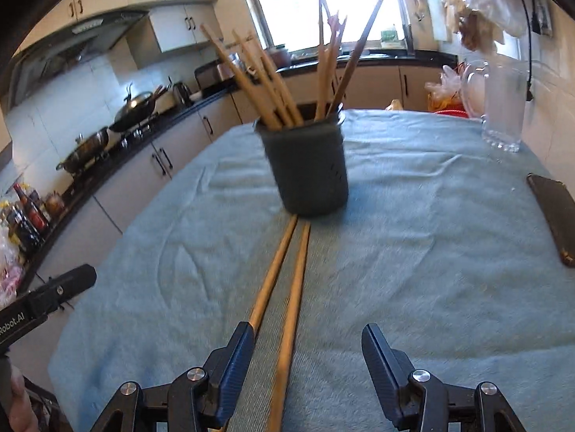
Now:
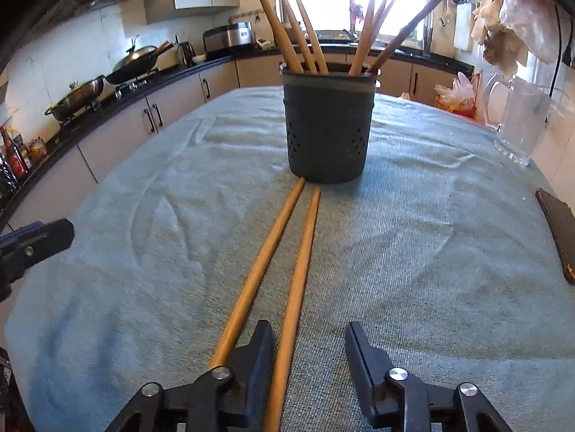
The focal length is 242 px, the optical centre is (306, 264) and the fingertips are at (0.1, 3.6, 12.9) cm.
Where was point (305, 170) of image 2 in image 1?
[296, 208]
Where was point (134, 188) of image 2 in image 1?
[155, 240]
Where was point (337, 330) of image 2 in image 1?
[326, 345]
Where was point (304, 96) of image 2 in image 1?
[279, 148]
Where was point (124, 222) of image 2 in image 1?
[151, 272]
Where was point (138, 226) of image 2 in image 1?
[162, 274]
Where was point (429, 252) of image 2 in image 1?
[408, 266]
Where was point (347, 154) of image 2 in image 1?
[327, 189]
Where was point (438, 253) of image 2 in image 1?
[417, 266]
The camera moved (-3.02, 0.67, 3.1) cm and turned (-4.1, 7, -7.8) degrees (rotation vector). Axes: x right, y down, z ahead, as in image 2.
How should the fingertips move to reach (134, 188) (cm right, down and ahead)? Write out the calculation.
Match in image 1: (155, 240)
Lens distortion: too large to triangulate
Depth ~ 22.6 cm
Right of the camera ~ -20.8 cm
Down from the camera ~ -9.2 cm
Offset = (right, down, depth) - fingertips = (-20.8, -9.2, 22.6) - (0.1, 3.6, 12.9) = (-20.9, -12.8, 9.7) cm
Is that point where the fingertips would close? no
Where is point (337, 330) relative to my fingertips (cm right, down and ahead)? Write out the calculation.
Match in image 1: (326, 345)
Lens distortion: small
Without the rotation = (326, 345) rotated by (4.1, -7, 7.8) degrees = (287, 326)
Parallax in x = 287 - 337 = -50 px
Pixels from centre = 287 - 306 = -19 px
Depth = (focal length * move right - pixels from centre * move ahead) / parallax = (242 * (-3.02) - (-19) * 3.1) / (-50) = (-730.84 - (-58.9)) / (-50) = -671.94 / (-50) = 13.4 cm
Right of the camera = (x - centre x) * depth / focal length = (337 - 306) * 13.4 / 242 = 1.7 cm
Down from the camera = (y - centre y) * depth / focal length = (330 - 264) * 13.4 / 242 = 3.7 cm
Offset = (right, down, depth) - fingertips = (1.7, 3.7, 13.4) - (0.1, 3.6, 12.9) = (1.6, 0.1, 0.5) cm
Is that point where the fingertips would close? yes
